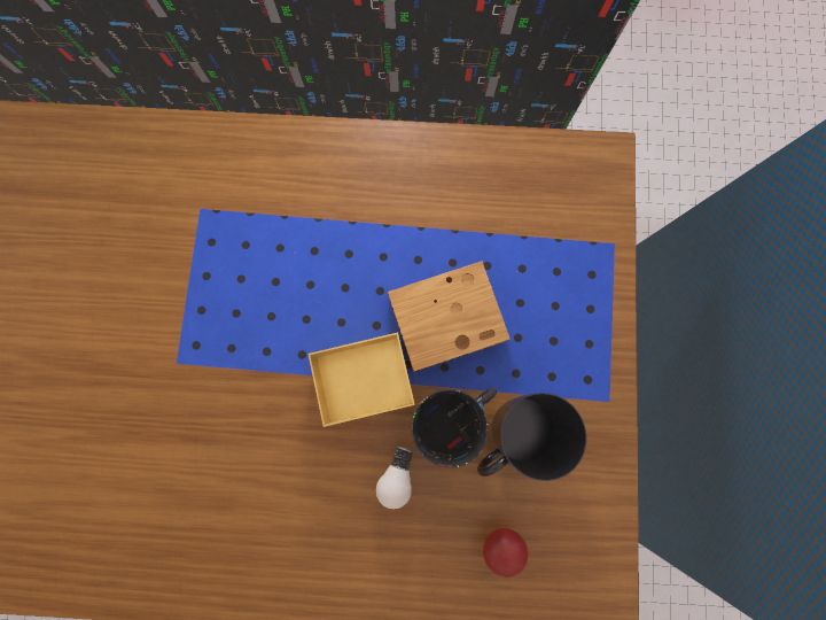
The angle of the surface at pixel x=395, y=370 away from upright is 90 deg.
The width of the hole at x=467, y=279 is 1.8 centimetres.
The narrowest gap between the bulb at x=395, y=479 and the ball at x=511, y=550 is 10.8 centimetres.
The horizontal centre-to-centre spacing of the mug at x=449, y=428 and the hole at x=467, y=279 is 19.5 centimetres.
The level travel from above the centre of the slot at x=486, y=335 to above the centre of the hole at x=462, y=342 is 3.4 centimetres.
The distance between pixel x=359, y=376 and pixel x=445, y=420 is 13.2 centimetres.
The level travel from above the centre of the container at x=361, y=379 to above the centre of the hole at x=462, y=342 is 14.1 centimetres.
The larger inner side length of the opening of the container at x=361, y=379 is 11.4 centimetres.
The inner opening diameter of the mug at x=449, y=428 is 8.8 centimetres.
